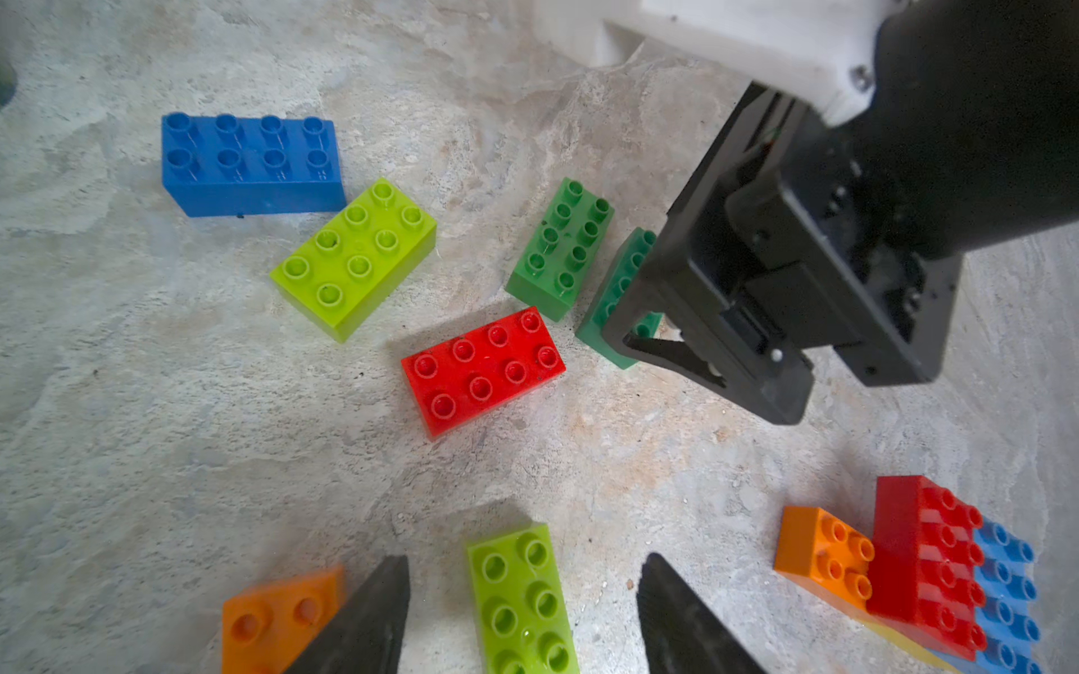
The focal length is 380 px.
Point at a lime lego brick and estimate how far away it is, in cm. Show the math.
Position in the image: (343, 272)
Edge pixels: (302, 312), (410, 200)
Size in the image = sqrt((410 - 302)**2 + (312 - 200)**2) = 156 px
Real size ~ 6.3 cm
Depth = focal length * real size / size in the image = 380 * 6.3 / 156 = 15.3 cm
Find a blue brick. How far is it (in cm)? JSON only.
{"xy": [237, 167], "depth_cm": 14.7}
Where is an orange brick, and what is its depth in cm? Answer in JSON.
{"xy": [271, 619], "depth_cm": 11.2}
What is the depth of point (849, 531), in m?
0.177
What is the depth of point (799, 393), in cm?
12.1
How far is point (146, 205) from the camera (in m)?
0.155
